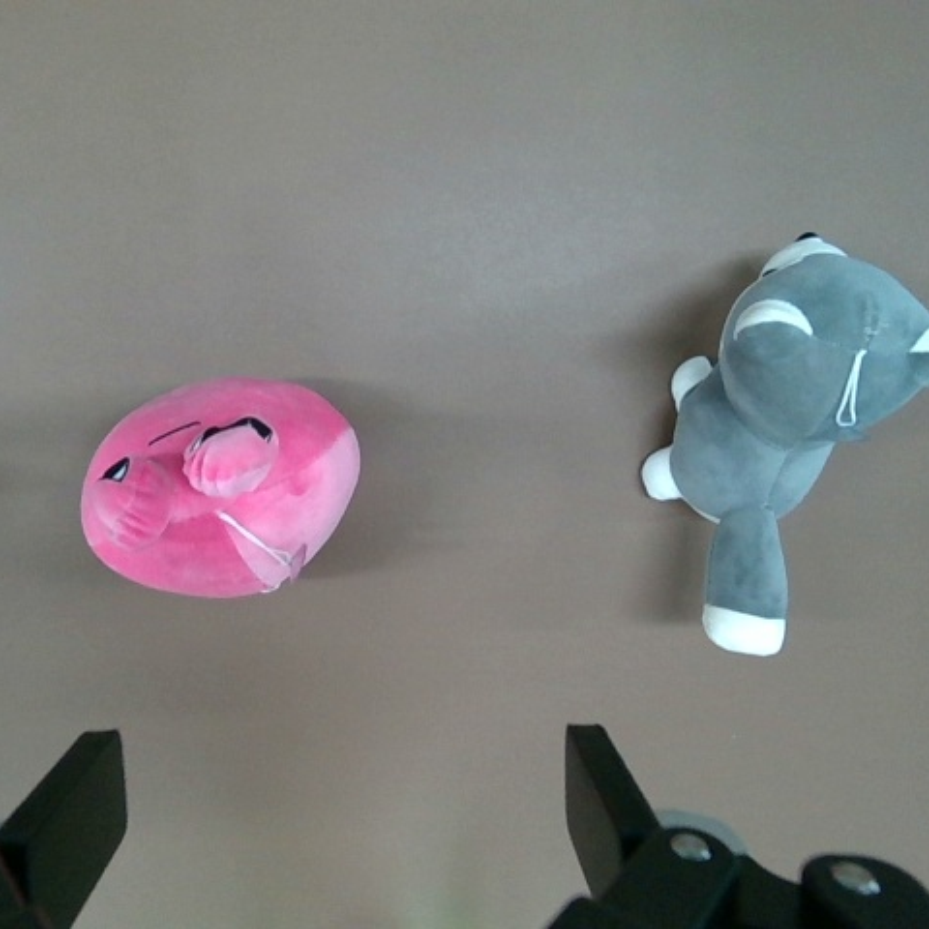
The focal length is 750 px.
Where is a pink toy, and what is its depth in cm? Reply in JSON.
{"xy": [221, 484], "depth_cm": 39.8}
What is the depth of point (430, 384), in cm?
57.4
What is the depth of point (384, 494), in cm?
59.2
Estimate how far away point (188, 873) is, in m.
0.664
